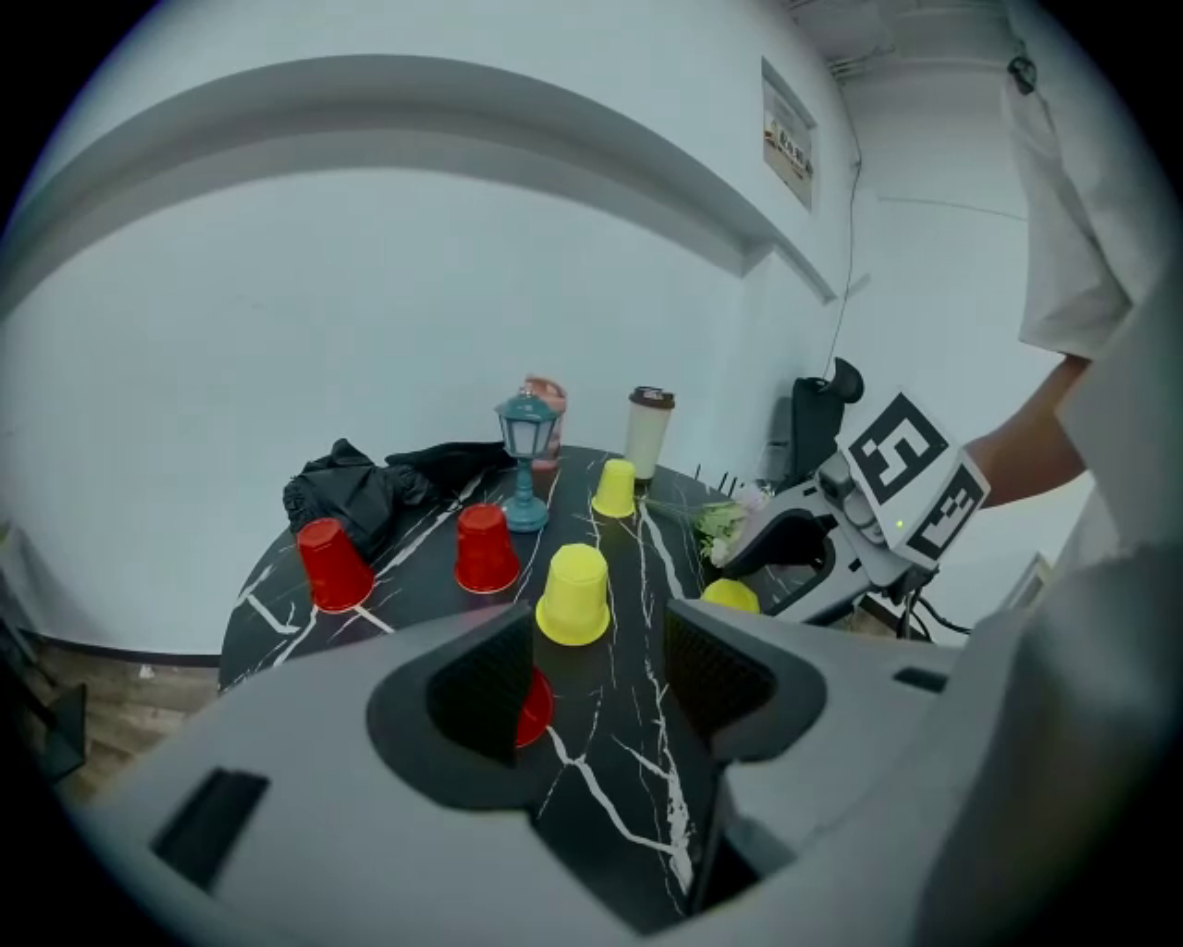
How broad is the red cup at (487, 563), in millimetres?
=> A grasp on the red cup at (487, 563) requires a jaw opening of about 54 millimetres.
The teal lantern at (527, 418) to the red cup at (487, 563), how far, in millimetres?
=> Straight-line distance, the teal lantern at (527, 418) to the red cup at (487, 563): 168 millimetres.
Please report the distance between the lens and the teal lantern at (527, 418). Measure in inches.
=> The teal lantern at (527, 418) has a depth from the camera of 12.6 inches.
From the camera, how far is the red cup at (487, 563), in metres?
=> The red cup at (487, 563) is at a depth of 0.270 metres.
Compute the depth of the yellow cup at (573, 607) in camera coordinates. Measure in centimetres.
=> Measured from the camera, the yellow cup at (573, 607) is 22.6 centimetres away.
